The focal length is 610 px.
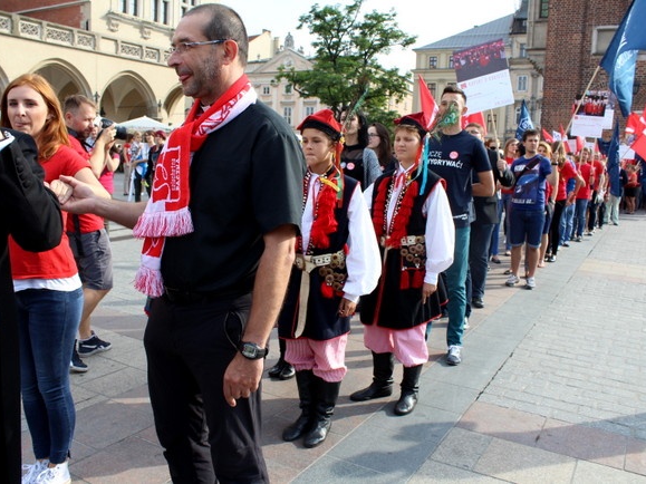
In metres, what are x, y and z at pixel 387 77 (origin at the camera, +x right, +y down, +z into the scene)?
(4.29, -10.91, 40.53)

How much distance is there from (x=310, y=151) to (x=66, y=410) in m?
1.92

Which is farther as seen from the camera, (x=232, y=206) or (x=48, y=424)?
(x=48, y=424)

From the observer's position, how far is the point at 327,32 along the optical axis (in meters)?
40.3

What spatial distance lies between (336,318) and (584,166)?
11.4 meters

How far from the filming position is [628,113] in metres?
8.76

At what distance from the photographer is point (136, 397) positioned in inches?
162

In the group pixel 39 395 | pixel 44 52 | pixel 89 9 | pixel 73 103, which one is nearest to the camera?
pixel 39 395

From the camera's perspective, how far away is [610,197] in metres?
18.3

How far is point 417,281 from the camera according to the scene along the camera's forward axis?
4115mm

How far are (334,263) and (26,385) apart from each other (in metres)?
1.74

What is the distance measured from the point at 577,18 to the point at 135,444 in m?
30.4

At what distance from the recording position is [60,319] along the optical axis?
2.91 m

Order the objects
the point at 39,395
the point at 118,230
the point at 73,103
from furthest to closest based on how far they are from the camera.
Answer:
the point at 118,230 > the point at 73,103 > the point at 39,395

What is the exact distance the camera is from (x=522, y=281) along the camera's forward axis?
8806 millimetres

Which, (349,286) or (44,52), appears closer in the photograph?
(349,286)

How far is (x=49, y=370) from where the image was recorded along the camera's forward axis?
2865 mm

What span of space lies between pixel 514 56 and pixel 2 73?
213ft

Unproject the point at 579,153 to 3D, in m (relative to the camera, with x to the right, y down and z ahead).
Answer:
(5.73, -1.98, 13.71)

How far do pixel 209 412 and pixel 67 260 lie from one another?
1.31 metres

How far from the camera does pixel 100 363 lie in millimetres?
4766

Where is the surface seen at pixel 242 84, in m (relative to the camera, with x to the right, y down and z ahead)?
(-0.29, -0.57, 2.19)
